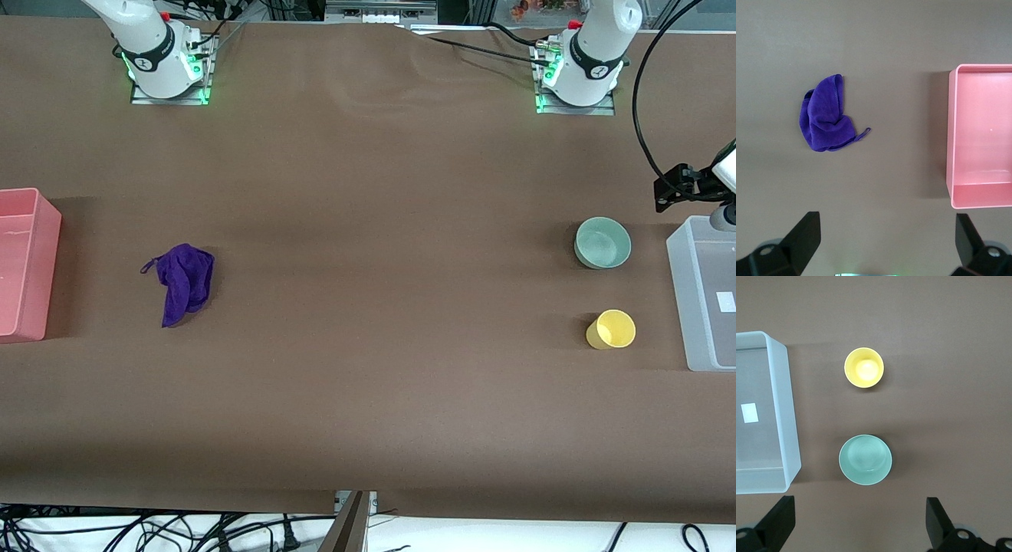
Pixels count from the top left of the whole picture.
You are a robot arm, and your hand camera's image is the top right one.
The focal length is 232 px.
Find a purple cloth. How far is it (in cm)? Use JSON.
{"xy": [827, 120], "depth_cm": 50.6}
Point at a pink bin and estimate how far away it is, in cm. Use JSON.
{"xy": [951, 133], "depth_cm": 51.9}
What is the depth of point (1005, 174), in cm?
61.5
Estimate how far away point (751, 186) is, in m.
0.60
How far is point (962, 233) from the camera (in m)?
0.13
